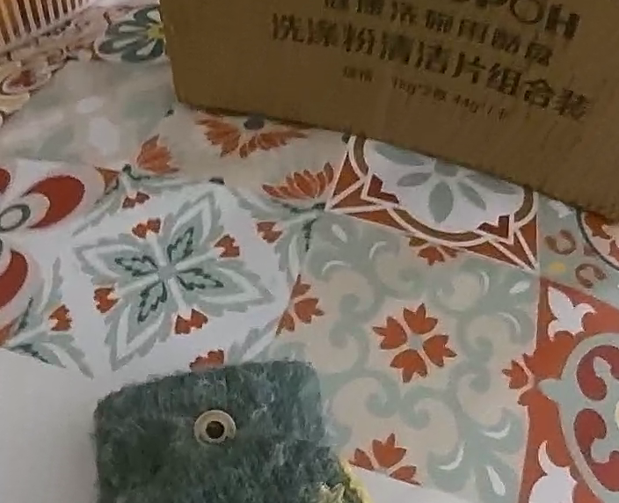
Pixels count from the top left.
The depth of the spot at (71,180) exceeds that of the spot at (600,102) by 3 centimetres.
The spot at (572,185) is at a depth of 23 centimetres.
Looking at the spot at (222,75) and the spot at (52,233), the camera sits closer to the spot at (52,233).
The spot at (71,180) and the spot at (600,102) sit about 23 centimetres from each other.
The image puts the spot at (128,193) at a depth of 22 centimetres.
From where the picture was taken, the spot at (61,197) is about 22 centimetres away.
